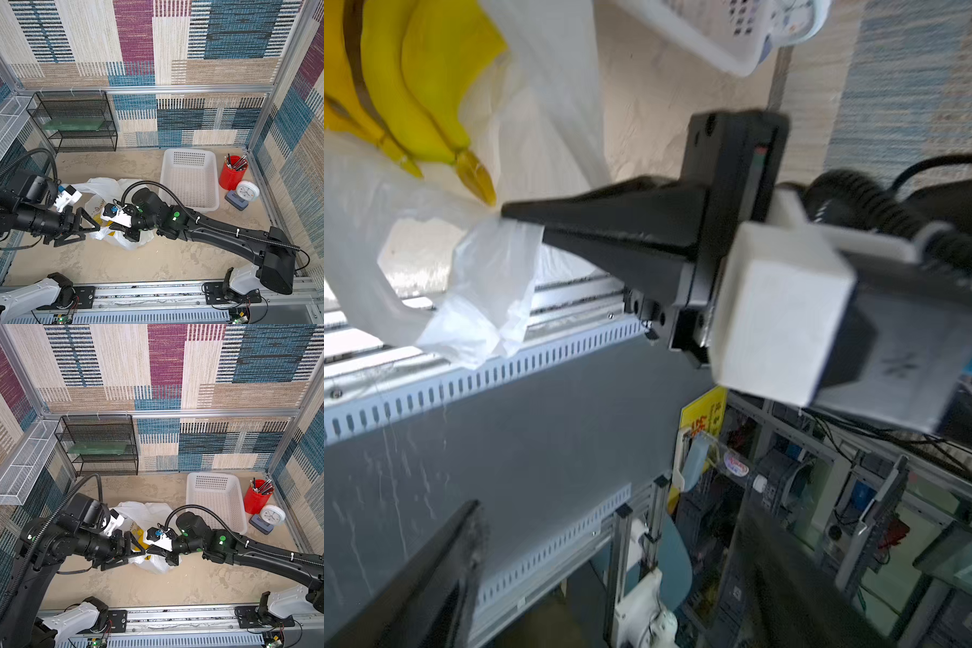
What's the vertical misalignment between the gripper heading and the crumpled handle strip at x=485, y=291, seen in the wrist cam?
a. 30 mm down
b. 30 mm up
b. 30 mm up
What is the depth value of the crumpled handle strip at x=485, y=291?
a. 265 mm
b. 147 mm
b. 147 mm
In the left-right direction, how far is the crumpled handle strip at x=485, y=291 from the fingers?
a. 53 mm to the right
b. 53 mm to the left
b. 53 mm to the left
